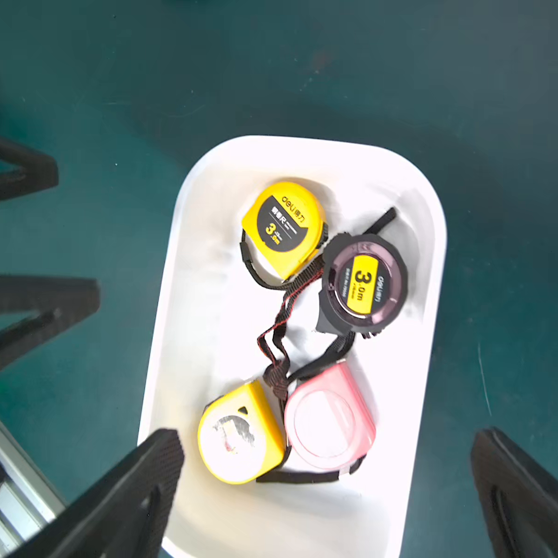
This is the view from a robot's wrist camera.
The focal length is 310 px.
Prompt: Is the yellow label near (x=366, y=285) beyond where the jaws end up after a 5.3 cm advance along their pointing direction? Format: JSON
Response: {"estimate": true}

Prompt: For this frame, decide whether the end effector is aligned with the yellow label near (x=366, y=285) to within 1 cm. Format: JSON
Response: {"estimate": false}

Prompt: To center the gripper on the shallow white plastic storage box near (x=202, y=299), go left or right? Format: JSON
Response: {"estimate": "left"}

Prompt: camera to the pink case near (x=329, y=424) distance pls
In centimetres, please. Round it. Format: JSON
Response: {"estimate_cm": 22}

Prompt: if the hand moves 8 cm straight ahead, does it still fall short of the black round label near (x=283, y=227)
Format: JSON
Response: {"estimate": true}

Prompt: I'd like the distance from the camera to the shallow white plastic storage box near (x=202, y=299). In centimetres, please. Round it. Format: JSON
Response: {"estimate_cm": 23}

